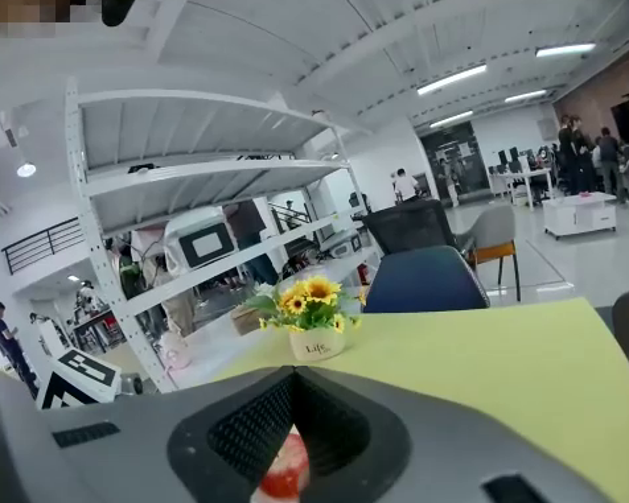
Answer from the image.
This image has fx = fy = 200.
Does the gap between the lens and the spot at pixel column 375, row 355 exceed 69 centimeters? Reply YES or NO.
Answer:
NO
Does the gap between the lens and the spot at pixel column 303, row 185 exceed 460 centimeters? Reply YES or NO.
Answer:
NO
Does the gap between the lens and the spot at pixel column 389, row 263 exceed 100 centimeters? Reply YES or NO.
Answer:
NO
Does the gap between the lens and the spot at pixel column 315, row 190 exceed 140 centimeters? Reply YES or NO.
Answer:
YES
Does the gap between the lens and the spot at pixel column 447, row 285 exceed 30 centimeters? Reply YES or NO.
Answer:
YES
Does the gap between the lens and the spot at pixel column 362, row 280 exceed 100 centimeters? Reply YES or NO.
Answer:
YES
